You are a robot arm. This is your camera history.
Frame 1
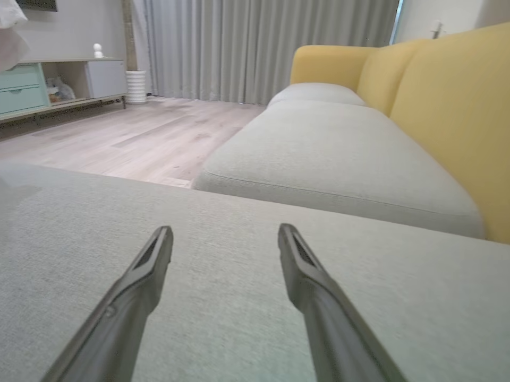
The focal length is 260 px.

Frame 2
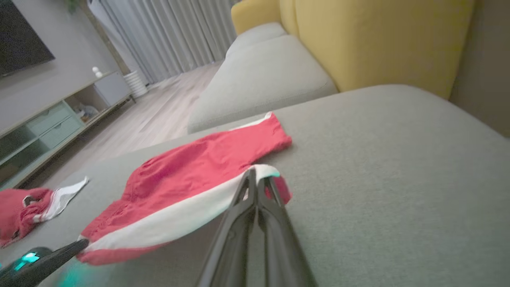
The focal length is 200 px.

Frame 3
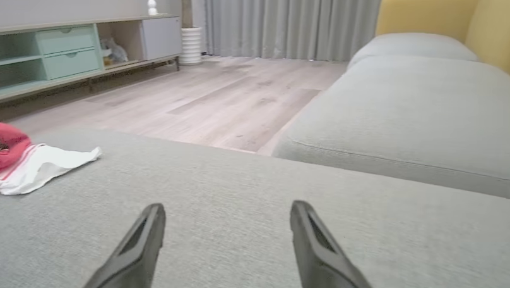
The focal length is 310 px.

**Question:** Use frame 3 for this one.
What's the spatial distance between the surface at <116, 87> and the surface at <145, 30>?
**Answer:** About 0.53m apart.

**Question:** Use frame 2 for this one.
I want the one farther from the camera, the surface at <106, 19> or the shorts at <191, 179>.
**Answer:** I think the surface at <106, 19>.

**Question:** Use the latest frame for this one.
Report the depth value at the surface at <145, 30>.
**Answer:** The depth is 2.63m.

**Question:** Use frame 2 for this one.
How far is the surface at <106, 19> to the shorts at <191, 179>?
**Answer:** I'd say 4.29m.

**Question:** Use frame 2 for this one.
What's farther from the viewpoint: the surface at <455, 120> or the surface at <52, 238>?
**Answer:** The surface at <52, 238> sits farther back.

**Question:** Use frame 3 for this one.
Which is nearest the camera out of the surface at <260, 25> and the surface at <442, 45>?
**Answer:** The closer one is the surface at <442, 45>.

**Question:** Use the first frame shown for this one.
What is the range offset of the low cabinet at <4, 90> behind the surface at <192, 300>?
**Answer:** My estimate is 1.40m.

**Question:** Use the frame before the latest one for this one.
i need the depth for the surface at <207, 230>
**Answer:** Roughly 0.29m.

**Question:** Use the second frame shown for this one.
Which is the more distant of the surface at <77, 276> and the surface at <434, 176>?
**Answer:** The surface at <77, 276> lies farther out.

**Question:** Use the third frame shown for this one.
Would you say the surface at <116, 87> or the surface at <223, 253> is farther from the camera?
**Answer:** My answer is the surface at <116, 87>.

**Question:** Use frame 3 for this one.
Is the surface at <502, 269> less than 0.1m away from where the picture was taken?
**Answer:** no

